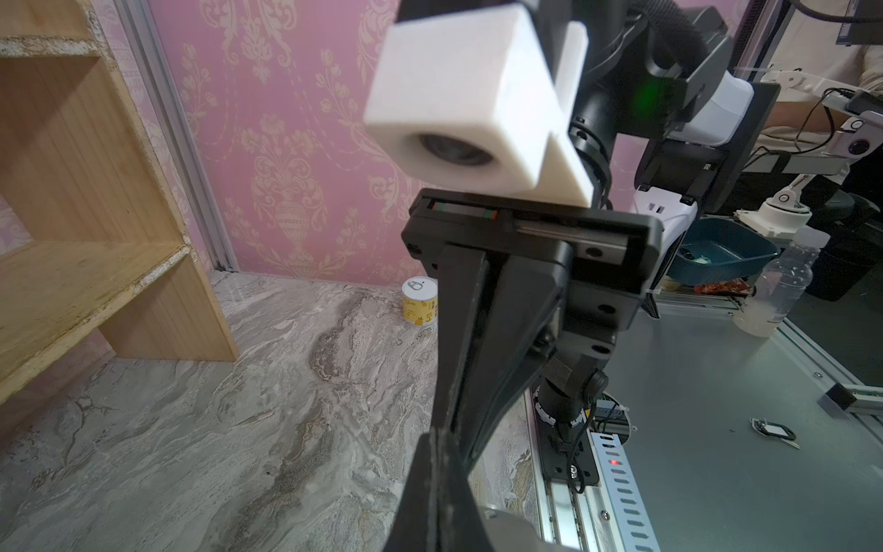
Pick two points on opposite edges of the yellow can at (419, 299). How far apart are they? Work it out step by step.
Actual size: about 9.0 cm
Opposite edges: (419, 277), (419, 325)
Size in the image = 325 - 277 = 48 px
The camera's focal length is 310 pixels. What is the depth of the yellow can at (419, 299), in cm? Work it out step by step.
Depth = focal length * actual size / size in the image = 310 * 9.0 / 48 = 58.1 cm
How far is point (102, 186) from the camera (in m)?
0.373
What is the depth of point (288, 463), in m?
0.407
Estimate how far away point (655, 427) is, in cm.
46.3
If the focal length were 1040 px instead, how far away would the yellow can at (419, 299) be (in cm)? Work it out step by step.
Depth = focal length * actual size / size in the image = 1040 * 9.0 / 48 = 195.0 cm
